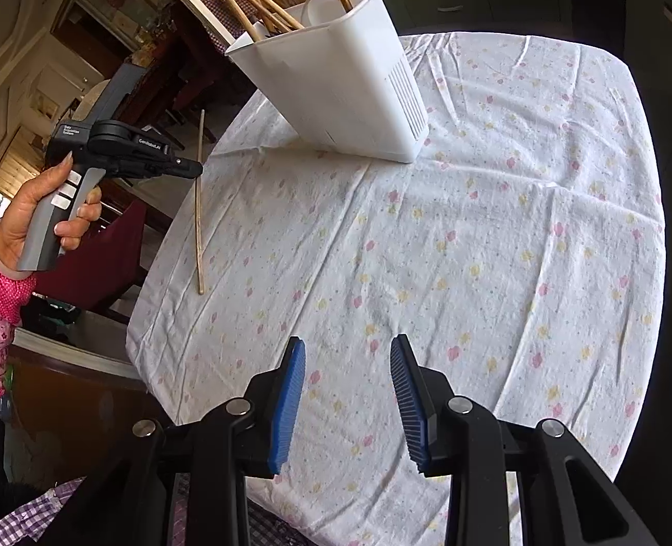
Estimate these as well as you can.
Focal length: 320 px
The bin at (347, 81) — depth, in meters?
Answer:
around 0.202m
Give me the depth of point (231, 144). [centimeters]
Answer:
around 45.6cm
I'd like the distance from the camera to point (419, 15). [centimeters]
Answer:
around 131.6cm
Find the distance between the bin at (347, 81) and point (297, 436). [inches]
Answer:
around 11.0in
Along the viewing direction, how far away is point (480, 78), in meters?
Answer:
around 0.280m
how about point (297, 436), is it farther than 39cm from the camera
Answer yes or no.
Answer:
no
